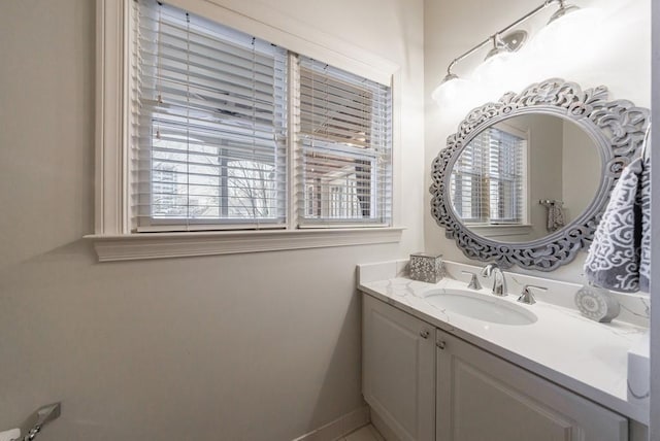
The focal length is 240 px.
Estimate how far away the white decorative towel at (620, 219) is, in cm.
48.2
